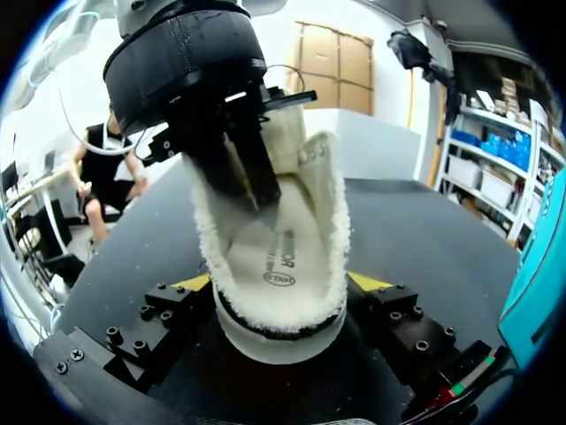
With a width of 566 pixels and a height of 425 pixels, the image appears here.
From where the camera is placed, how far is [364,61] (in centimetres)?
118.3

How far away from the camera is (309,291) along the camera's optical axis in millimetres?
88

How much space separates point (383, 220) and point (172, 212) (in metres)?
0.276

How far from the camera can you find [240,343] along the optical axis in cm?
6.9

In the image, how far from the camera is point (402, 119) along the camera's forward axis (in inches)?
58.02

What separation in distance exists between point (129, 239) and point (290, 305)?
186 mm

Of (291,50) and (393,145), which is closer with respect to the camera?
(393,145)

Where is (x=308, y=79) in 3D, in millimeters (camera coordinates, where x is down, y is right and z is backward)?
(-1014, 193, -1192)

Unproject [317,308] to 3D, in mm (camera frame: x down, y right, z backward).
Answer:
(45, 16, -76)

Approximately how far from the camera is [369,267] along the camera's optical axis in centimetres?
14.6

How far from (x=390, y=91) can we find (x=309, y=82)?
2.925 feet

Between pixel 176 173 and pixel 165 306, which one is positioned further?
pixel 176 173

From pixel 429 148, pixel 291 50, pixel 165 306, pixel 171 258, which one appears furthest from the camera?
pixel 429 148

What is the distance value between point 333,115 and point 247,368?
390mm

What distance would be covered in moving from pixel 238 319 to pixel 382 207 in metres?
0.263

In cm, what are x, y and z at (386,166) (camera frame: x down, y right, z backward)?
(-10.5, 25.3, -40.0)

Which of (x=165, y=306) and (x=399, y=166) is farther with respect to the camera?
(x=399, y=166)

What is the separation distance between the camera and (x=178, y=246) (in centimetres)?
15.5

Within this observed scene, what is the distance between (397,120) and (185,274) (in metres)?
2.104

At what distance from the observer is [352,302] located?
91 mm

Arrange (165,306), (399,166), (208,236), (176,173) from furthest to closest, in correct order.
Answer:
(399,166) → (176,173) → (208,236) → (165,306)

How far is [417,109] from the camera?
1508mm

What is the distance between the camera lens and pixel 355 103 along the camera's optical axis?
1345mm
